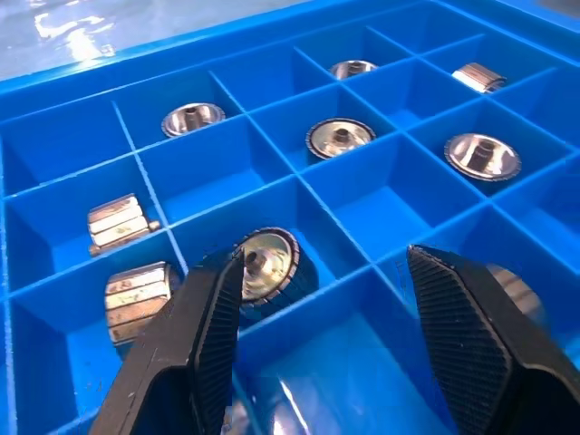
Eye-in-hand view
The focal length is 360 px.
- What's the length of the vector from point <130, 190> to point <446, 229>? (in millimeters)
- approx 140 mm
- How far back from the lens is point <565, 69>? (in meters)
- Close to 0.182 m.
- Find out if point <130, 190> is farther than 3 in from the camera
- Yes.
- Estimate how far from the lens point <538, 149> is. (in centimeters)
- Point <538, 149> sits about 16.5 cm away.
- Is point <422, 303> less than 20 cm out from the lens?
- Yes.
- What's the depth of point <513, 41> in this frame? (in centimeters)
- Maybe 19.5 cm.
